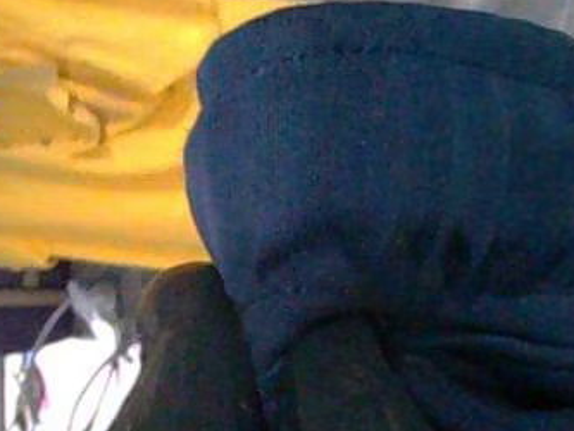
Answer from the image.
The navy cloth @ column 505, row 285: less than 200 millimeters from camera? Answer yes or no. Yes.
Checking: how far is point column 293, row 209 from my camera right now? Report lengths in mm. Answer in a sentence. The depth of point column 293, row 209 is 75 millimeters.
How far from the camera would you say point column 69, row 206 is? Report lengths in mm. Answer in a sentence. The range from the camera to point column 69, row 206 is 865 millimeters.
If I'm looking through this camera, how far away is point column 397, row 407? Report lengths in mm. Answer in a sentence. The z-distance from the camera to point column 397, row 407 is 65 millimeters.
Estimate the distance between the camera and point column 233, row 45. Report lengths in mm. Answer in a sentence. Point column 233, row 45 is at a depth of 82 millimeters.
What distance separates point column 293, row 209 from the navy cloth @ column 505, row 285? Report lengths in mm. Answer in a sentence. The estimated distance from the navy cloth @ column 505, row 285 to point column 293, row 209 is 38 millimeters.
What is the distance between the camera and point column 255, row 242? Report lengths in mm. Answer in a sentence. Point column 255, row 242 lies at roughly 76 millimeters from the camera.
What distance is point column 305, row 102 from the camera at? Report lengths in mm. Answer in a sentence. The camera depth at point column 305, row 102 is 79 millimeters.
